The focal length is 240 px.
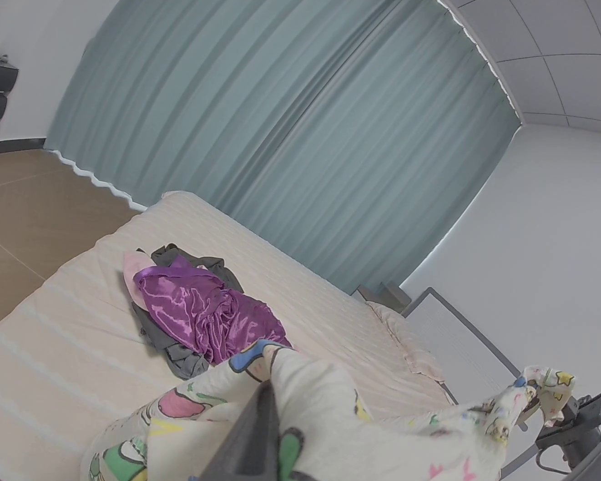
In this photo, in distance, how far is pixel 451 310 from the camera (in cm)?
163.1

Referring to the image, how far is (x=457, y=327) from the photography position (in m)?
1.50

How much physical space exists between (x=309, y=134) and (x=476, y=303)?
5.661 feet

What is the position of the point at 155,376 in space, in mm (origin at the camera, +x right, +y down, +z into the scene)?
(-247, 231, 321)

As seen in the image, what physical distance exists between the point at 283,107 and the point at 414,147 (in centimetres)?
105.9

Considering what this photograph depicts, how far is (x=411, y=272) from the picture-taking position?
222.2cm

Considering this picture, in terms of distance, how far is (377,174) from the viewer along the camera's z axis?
178.0 cm

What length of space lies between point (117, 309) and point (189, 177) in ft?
4.57

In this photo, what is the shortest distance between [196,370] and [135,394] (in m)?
0.12

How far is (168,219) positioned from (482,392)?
6.453 feet

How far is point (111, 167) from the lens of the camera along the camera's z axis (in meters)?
1.42

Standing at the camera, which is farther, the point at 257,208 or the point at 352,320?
the point at 257,208

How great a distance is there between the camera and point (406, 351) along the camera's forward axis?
4.350 ft

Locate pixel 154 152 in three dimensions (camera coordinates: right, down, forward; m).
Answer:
(-1.022, -0.650, 1.456)

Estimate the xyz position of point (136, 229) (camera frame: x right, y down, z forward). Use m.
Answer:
(-0.514, -0.044, 0.644)

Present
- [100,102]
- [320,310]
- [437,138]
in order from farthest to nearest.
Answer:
[437,138], [100,102], [320,310]

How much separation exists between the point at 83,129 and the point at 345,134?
1.96 meters

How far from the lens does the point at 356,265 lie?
2.06 m

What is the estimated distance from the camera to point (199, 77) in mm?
1331

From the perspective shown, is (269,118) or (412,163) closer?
(269,118)

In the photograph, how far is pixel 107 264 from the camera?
44.1cm

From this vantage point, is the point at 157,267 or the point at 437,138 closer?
the point at 157,267

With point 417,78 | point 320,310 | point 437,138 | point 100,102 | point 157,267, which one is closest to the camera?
point 157,267
